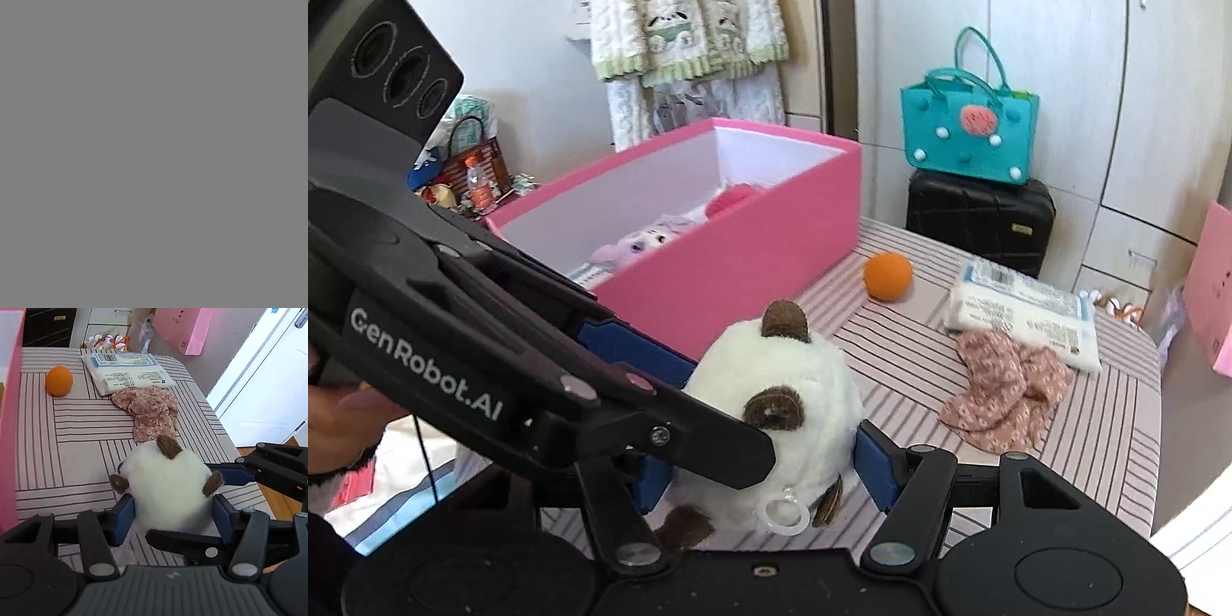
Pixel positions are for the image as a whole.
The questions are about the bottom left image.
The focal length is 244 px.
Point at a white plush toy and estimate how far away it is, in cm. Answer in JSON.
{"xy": [170, 489], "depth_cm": 15.0}
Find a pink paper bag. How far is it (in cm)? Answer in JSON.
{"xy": [184, 321], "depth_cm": 90.9}
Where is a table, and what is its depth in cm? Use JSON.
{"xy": [78, 450], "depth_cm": 28.3}
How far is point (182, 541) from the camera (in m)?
0.137
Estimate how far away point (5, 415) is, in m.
0.160
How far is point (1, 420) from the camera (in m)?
0.139
